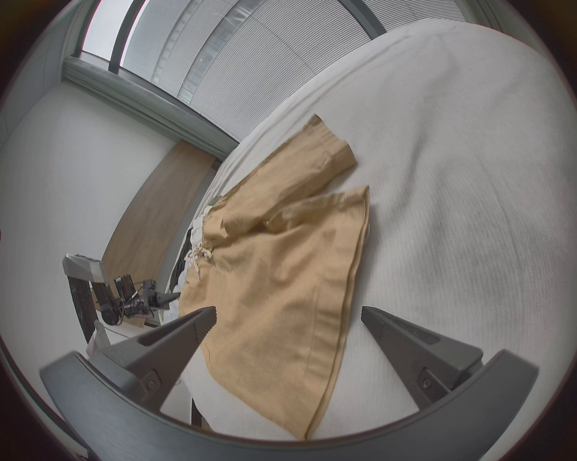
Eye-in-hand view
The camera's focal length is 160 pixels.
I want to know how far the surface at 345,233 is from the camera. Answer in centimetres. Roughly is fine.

about 13 centimetres

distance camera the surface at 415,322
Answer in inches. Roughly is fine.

about 3 inches

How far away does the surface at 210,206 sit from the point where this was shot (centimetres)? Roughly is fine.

about 56 centimetres

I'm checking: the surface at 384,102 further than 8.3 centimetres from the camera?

yes

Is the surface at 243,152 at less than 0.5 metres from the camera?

no

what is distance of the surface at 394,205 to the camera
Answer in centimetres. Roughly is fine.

about 11 centimetres

